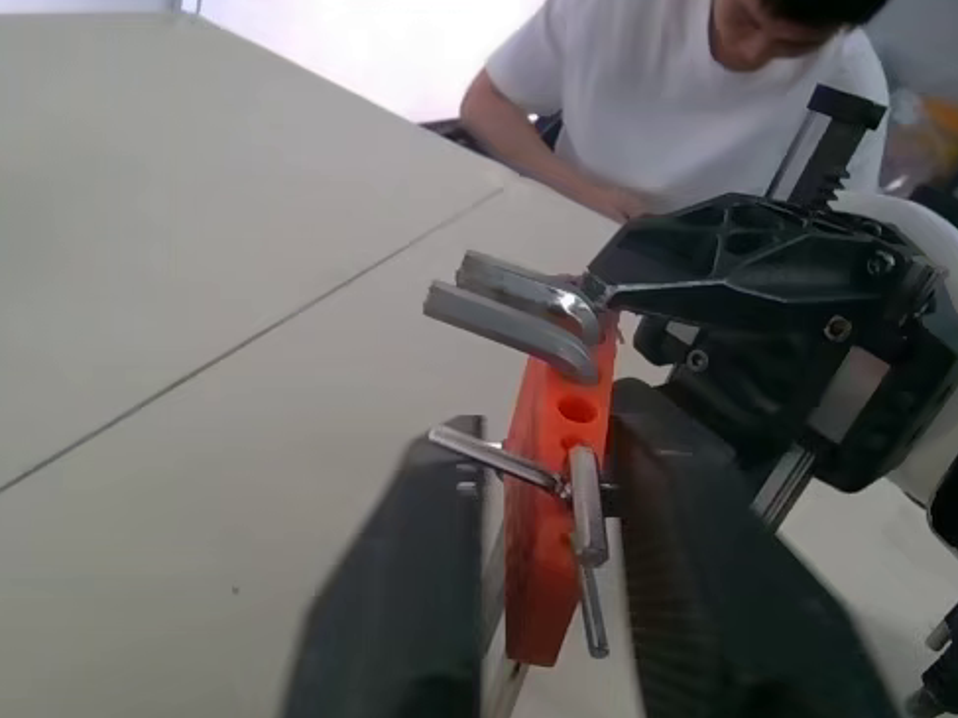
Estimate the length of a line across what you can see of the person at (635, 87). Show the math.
True size ≈ 45.5 cm
Edge pixels: (480, 142), (885, 1)
Apparent size = √((885 − 480)² + (142 − 1)²) = 429 px
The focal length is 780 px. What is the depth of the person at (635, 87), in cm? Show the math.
Distance = focal length × true size / apparent size = 780 × 45.5 / 429 = 82.7 cm
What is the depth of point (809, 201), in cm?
16.6
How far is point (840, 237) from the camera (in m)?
0.144
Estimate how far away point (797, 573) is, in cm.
6.9
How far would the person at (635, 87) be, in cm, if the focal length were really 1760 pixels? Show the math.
Distance = focal length × true size / apparent size = 1760 × 45.5 / 429 = 186.7 cm
